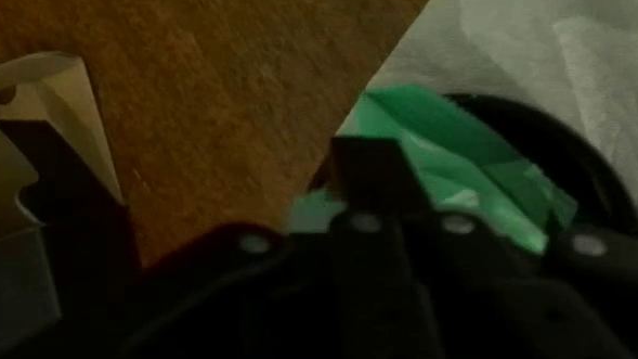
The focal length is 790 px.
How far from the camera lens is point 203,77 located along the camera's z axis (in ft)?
1.03

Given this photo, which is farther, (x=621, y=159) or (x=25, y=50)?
(x=25, y=50)

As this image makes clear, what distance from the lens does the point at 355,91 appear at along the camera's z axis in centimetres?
30.1

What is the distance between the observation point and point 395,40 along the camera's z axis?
29.6cm

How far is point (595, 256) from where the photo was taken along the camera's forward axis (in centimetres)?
12.4

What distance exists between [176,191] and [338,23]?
0.308 feet

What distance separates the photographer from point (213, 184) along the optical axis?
0.32 meters

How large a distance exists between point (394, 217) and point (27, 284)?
6.71 inches

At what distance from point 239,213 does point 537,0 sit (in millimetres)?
134

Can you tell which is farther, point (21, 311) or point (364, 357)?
point (21, 311)

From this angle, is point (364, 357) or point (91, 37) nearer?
point (364, 357)

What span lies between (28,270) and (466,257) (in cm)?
18.4

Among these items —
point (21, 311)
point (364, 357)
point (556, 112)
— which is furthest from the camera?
point (556, 112)

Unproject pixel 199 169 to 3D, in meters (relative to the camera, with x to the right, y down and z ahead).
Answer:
(-0.048, -0.004, 0.317)

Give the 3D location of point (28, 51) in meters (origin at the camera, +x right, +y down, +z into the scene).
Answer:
(-0.126, -0.055, 0.331)

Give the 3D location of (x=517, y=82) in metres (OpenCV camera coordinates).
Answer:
(0.068, -0.034, 0.286)

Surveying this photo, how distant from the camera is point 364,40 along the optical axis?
0.978 feet

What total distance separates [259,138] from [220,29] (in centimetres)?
4.6

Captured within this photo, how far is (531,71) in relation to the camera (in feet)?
0.93

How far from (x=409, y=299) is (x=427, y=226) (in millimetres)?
30

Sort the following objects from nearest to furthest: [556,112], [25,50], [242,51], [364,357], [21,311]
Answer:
[364,357] < [21,311] < [556,112] < [242,51] < [25,50]

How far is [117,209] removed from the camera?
12.48 inches

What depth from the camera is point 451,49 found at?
290mm
